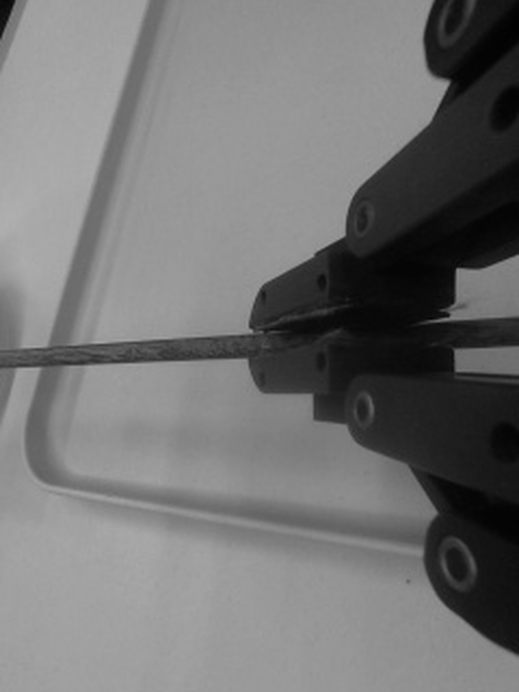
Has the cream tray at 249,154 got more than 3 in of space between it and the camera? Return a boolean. True
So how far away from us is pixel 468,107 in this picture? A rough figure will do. 2 in
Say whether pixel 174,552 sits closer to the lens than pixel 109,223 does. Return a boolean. True
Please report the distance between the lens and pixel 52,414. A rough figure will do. 9 in
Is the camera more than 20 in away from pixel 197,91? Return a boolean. False
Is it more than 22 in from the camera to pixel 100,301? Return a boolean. False
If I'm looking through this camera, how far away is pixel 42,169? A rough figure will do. 13 in
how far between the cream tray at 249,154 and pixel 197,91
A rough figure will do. 3 in
